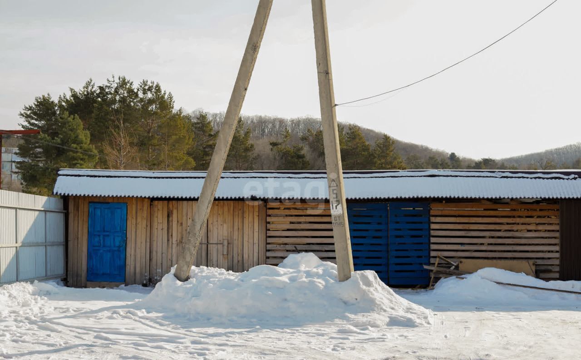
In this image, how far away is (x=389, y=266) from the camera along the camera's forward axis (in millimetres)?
14117

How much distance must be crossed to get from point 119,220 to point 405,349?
9.96 metres

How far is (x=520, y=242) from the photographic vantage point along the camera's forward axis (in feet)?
45.7

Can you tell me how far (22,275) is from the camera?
38.7 feet

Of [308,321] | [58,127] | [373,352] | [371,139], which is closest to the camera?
[373,352]

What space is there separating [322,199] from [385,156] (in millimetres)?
28414

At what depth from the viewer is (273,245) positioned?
1436 centimetres

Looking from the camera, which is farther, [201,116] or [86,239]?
[201,116]

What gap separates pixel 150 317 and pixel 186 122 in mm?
31226

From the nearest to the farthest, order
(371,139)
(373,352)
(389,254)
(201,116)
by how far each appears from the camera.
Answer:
(373,352) → (389,254) → (201,116) → (371,139)

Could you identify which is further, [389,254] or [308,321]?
[389,254]

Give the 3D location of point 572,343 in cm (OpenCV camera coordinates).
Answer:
(373, 217, 715)

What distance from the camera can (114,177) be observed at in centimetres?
1470

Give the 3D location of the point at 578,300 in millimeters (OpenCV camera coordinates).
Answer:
(6145, 2580, 11562)

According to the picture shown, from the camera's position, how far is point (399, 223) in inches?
561

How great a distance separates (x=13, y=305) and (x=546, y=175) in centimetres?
1282

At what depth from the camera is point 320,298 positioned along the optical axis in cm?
869

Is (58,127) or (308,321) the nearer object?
(308,321)

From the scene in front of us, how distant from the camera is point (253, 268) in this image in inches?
392

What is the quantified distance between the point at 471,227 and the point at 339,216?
6.46m

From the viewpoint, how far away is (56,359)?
5.86m

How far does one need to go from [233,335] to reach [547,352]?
3979 millimetres

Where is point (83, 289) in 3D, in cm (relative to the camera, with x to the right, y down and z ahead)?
(-486, 258, 1269)
